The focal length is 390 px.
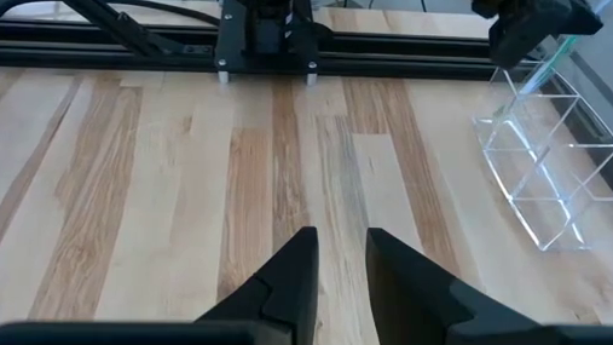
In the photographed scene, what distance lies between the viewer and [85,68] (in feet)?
1.540

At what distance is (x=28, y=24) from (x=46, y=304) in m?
0.375

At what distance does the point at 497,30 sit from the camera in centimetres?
29.3

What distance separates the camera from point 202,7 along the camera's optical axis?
0.582 m

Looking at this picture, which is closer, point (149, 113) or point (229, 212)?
point (229, 212)

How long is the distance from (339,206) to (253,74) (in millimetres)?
210

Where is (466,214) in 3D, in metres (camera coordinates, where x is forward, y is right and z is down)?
(0.375, 0.152, 0.040)

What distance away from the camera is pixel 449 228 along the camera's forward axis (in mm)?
362

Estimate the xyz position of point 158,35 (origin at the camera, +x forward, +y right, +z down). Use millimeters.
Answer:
(471, -177, -164)

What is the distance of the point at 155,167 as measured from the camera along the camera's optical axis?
38.0cm

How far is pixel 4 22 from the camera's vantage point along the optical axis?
0.483 m

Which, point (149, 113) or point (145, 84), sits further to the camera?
point (145, 84)

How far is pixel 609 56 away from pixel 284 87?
2.768 metres

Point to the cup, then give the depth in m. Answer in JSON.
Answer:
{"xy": [551, 168], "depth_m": 0.423}

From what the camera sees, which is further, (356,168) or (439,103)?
(439,103)

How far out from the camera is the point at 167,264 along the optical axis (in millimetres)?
316

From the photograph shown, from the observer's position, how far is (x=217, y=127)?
0.424 m

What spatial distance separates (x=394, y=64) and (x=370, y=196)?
20.8cm
